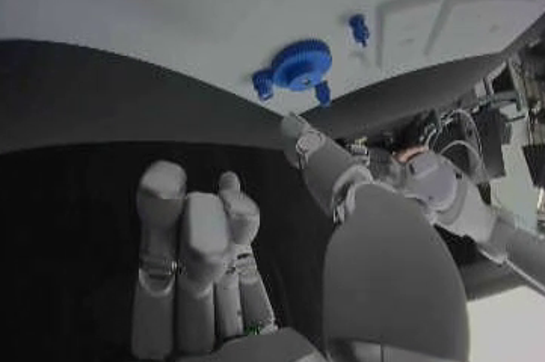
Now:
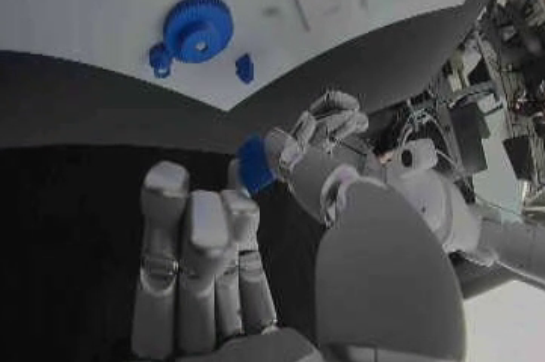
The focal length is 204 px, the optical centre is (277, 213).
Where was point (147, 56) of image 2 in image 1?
[250, 79]
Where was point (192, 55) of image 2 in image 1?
[296, 88]
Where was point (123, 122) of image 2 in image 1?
[196, 126]
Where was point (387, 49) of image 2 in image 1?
[431, 78]
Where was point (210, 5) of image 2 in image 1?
[322, 52]
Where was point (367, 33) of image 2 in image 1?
[420, 69]
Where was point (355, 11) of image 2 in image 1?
[419, 57]
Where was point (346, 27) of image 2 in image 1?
[407, 67]
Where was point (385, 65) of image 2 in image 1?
[426, 88]
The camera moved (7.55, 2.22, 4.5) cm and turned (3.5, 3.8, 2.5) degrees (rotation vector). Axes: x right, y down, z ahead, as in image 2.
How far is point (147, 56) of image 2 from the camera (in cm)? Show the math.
Same point in image 1: (250, 79)
Lens distortion: too large to triangulate
Depth ~ 14.6 cm
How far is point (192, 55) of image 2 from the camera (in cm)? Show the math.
Same point in image 1: (296, 88)
Lens distortion: too large to triangulate
Depth ~ 14.7 cm
